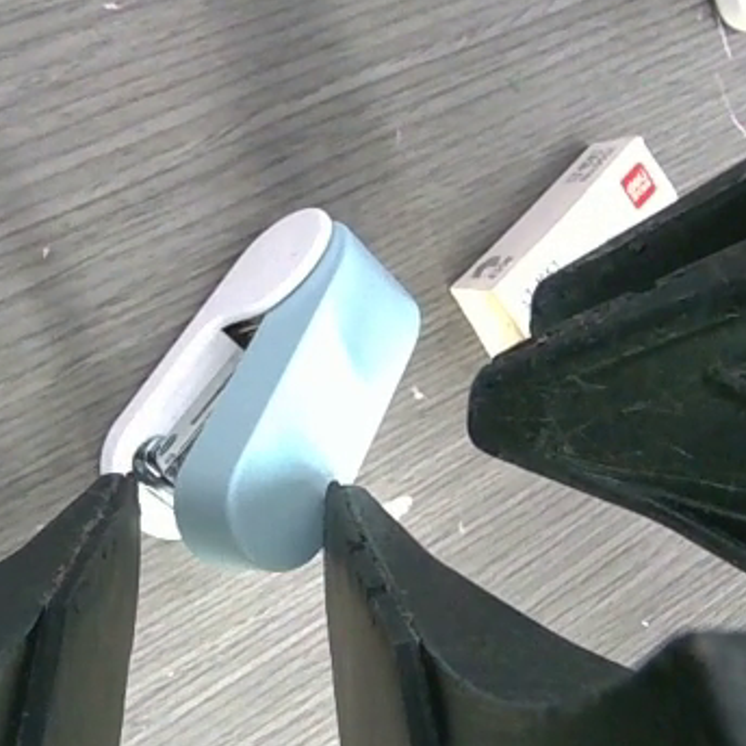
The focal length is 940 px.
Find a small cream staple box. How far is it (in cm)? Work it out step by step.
Location: (610, 191)
Edge pixels: (471, 320), (651, 157)
Size in pixels = √((651 - 471)² + (320 - 157)²) = 243 px
Physical size ≈ 5.6 cm
Depth = focal length × physical size / size in pixels = 940 × 5.6 / 243 = 21.7 cm
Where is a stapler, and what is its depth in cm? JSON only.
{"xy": [246, 426], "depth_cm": 14.4}
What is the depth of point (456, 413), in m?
0.213
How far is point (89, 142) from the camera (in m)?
0.169
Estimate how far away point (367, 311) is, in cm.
16.0
